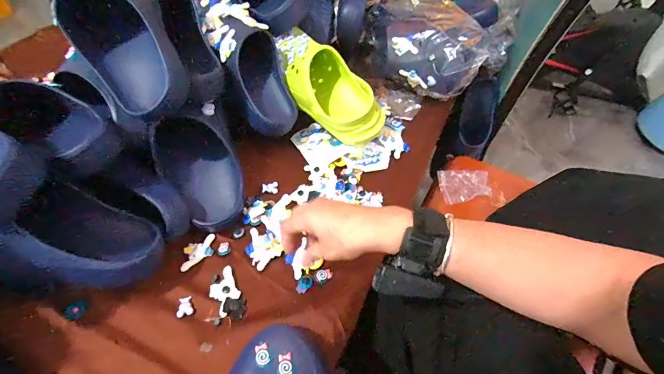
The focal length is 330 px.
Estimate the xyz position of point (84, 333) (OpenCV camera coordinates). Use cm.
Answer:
(-32.2, 19.1, 43.1)

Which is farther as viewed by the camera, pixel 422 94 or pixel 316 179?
pixel 422 94

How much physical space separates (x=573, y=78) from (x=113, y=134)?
74.35 inches

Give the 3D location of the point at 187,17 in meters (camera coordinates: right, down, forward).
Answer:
(-0.216, -0.253, 0.495)

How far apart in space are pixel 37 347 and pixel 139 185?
21.7 cm

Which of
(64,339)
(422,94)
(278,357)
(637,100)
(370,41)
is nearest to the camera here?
(278,357)

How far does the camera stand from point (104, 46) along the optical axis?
0.424 metres

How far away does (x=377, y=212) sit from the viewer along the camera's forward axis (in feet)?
1.159

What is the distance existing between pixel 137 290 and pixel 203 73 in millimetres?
330

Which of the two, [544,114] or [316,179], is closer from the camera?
[316,179]

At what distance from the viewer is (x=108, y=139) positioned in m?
0.443

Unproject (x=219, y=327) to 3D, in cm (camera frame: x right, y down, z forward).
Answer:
(-14.3, 17.8, 42.1)

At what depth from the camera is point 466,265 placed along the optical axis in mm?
320

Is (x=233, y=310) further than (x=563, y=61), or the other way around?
(x=563, y=61)

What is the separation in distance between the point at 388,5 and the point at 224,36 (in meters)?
0.394

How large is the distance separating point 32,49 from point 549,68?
1.986 meters

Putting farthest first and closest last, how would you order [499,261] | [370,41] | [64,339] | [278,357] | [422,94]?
[370,41] → [422,94] → [64,339] → [278,357] → [499,261]

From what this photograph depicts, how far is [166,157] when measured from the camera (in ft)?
1.574

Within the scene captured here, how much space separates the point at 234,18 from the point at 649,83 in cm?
211.7

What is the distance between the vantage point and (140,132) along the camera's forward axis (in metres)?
0.464

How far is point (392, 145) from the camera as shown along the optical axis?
1.943 ft

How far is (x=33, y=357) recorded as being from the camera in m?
0.381

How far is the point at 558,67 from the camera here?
158.9cm
